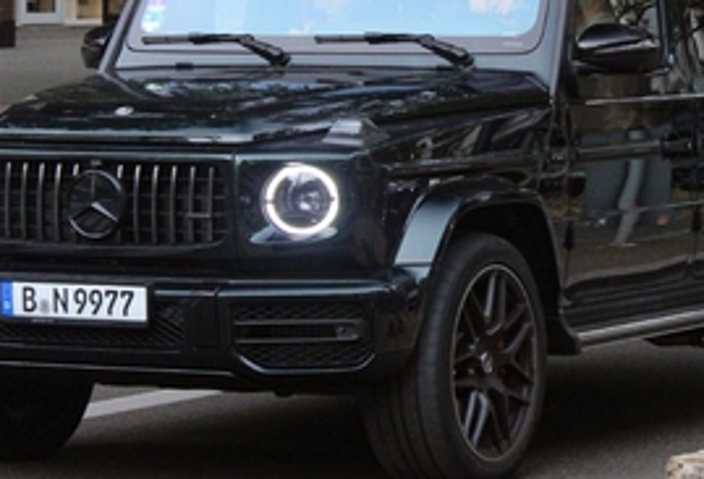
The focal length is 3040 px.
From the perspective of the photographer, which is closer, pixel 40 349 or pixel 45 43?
pixel 40 349

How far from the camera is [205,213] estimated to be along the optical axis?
8.24 m

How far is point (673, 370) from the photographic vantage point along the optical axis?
11756 mm

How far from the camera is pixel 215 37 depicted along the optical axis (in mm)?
9558

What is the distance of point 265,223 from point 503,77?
1.23 meters

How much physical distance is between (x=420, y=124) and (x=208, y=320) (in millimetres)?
844

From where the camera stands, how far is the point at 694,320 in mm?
9681

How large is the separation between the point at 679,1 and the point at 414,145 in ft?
6.35

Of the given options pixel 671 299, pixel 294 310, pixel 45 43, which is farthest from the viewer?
pixel 45 43

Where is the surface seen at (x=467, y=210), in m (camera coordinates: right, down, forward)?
(0.32, -0.08, 8.51)

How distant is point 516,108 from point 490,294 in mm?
657

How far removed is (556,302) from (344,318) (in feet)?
3.58

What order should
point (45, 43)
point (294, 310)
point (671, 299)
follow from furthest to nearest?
point (45, 43)
point (671, 299)
point (294, 310)

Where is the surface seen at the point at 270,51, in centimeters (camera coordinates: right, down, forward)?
(-25, -58, 932)

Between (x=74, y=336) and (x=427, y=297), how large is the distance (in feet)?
3.22

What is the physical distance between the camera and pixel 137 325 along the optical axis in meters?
8.27

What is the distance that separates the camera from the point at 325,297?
816cm

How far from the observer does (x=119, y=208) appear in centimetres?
831

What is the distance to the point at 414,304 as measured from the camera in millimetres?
8242

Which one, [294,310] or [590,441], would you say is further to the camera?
[590,441]

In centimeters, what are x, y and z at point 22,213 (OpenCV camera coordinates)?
(-92, -7, 850)

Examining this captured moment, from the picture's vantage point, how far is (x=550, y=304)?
9.03 metres

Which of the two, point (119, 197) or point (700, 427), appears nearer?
point (119, 197)
